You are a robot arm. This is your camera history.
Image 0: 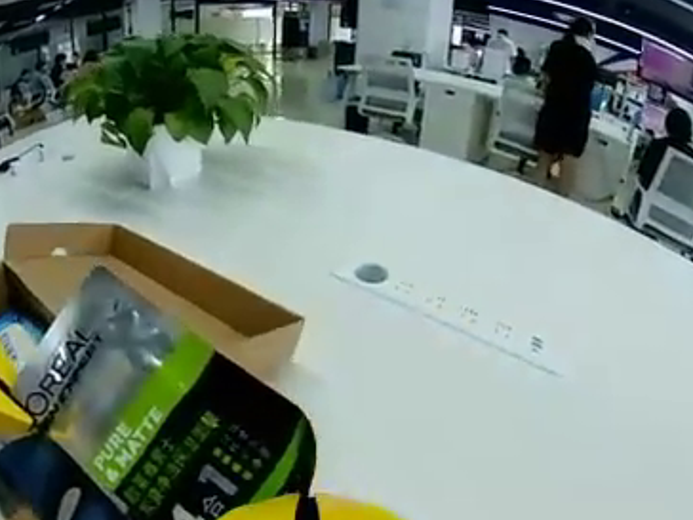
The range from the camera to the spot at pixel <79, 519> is four inches.
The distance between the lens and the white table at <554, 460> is eleven inches.
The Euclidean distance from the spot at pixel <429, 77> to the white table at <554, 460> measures one hundred twenty-six inches.
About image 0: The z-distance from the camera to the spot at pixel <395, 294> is eighteen inches.
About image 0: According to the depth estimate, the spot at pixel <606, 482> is ten inches from the camera.
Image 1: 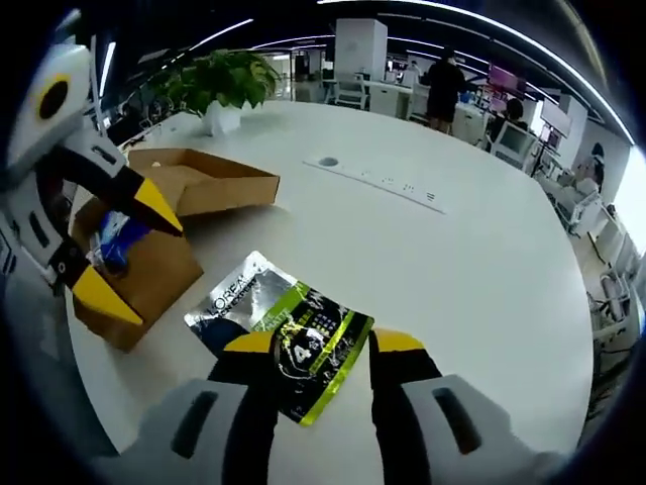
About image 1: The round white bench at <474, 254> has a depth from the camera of ten inches.
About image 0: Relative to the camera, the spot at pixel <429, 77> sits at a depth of one hundred seventeen inches.
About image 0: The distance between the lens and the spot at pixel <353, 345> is fifteen inches.
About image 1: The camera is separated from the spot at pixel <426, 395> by two inches.
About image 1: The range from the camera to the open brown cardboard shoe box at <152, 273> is six inches.
